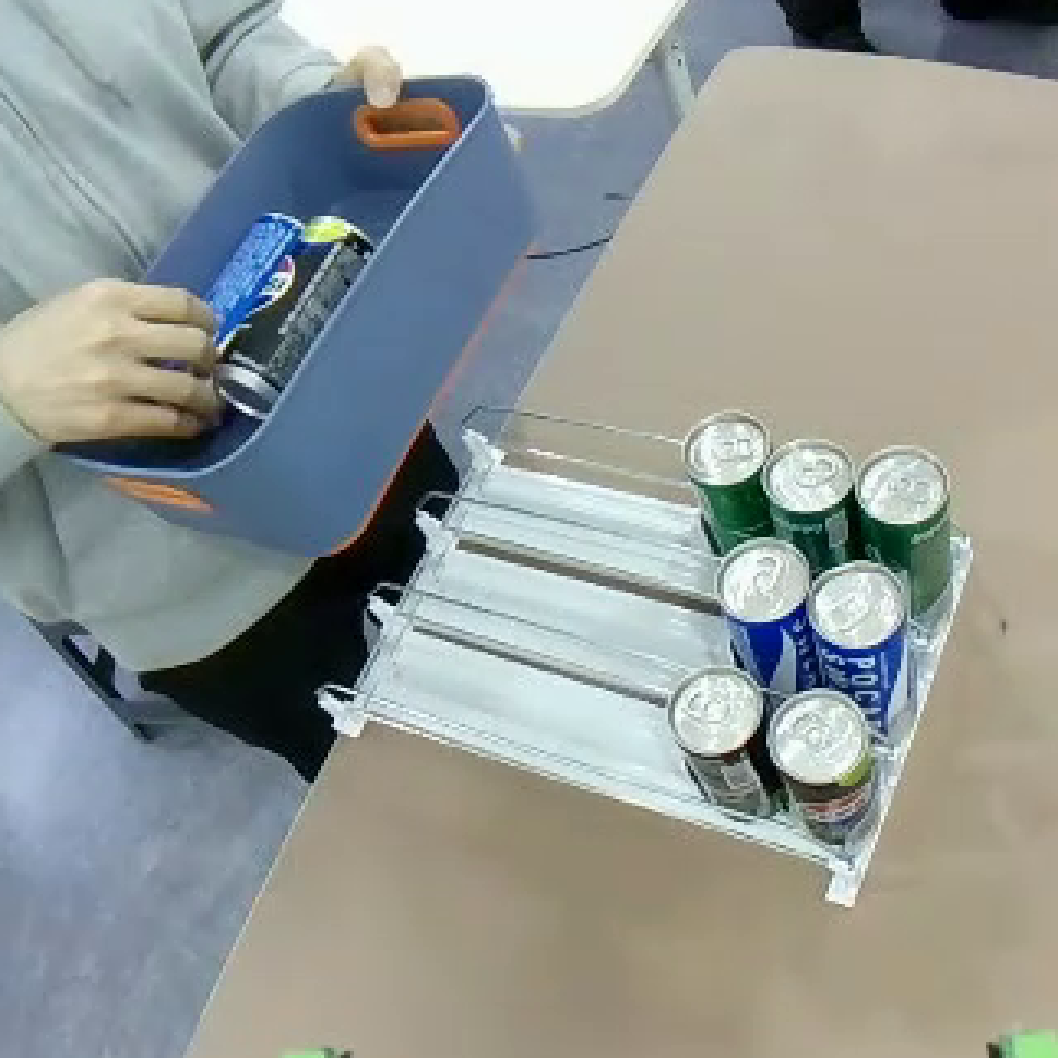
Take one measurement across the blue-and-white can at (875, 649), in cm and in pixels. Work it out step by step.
Physical size ≈ 4.6 cm
Edges: (820, 654), (905, 647)
Size in pixels = √((905 - 820)² + (654 - 647)²) = 85 px
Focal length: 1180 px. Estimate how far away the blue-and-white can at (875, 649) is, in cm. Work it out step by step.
Depth = focal length × physical size / size in pixels = 1180 × 4.6 / 85 = 63.9 cm
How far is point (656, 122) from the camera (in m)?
2.429
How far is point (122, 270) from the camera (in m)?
0.630
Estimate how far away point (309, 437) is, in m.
0.560
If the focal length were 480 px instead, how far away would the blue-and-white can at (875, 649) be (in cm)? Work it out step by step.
Depth = focal length × physical size / size in pixels = 480 × 4.6 / 85 = 26.0 cm
